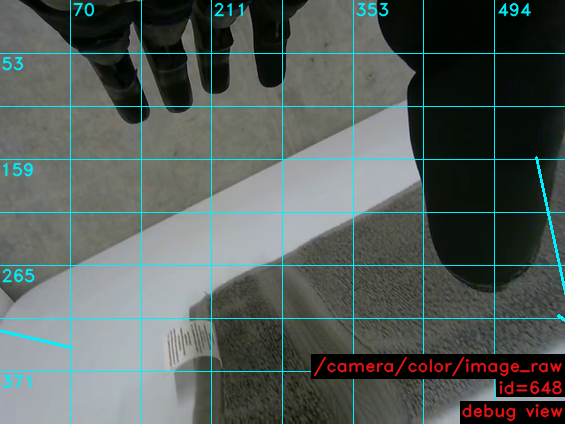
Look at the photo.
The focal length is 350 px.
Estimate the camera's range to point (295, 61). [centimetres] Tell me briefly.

Estimated at 65.2 cm.

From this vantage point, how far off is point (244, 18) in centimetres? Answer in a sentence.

I'd say 60.4 cm.

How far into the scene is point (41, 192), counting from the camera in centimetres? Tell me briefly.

Somewhere near 56.4 cm.

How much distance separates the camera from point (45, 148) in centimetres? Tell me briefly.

54.9 cm from the camera.

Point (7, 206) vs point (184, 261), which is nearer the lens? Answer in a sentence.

Point (184, 261) is closer.

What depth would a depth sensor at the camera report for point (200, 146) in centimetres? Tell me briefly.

About 63.5 cm.

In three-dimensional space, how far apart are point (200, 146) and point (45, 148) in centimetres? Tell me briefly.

Roughly 24.6 cm in a straight line.

